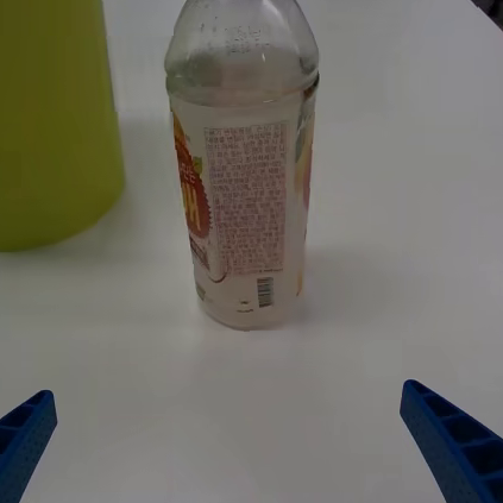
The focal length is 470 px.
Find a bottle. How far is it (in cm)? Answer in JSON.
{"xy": [247, 156], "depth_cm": 20.2}
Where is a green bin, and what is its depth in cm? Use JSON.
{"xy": [25, 73], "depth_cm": 26.6}
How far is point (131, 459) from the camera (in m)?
0.222
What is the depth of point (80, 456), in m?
0.224
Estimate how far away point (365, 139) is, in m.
0.421
